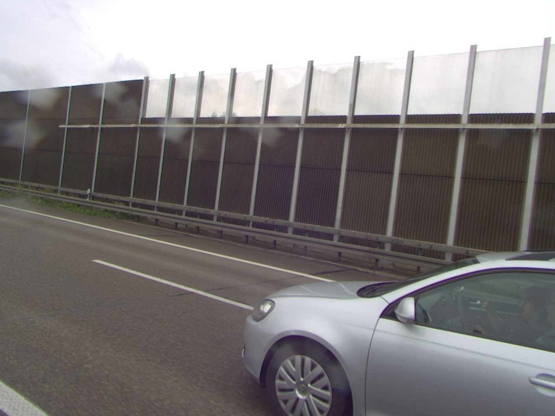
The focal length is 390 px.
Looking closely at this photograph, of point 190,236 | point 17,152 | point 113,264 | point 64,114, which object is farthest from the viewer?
point 17,152

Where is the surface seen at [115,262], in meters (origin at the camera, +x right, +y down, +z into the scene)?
(-3.38, 1.09, 8.20)

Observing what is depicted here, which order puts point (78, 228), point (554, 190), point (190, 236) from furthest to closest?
1. point (190, 236)
2. point (78, 228)
3. point (554, 190)

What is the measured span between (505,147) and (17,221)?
15.8 m

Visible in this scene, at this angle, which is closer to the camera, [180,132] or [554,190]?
[554,190]

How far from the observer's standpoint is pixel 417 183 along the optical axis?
13077 millimetres

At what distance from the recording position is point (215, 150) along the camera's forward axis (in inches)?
705

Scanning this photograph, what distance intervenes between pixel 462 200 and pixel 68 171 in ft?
73.4

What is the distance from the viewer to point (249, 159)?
16.8 meters

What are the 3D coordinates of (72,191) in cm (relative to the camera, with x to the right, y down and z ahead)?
(-1148, -92, 2209)

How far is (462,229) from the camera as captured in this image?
1224 centimetres

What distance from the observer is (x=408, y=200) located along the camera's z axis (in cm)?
1316

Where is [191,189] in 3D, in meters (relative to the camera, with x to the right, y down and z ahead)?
(-4.04, -0.83, 18.55)

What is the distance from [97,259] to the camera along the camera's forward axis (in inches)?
326

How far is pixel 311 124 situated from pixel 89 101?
15.2 meters

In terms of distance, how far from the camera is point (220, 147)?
17.8m

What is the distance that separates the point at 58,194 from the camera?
74.1 ft

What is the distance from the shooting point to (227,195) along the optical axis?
17.4 metres

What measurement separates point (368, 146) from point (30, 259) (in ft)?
35.5

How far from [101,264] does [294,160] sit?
9.39m

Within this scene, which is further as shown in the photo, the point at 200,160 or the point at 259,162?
the point at 200,160

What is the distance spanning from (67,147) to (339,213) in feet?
61.2

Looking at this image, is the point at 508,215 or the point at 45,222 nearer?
the point at 508,215
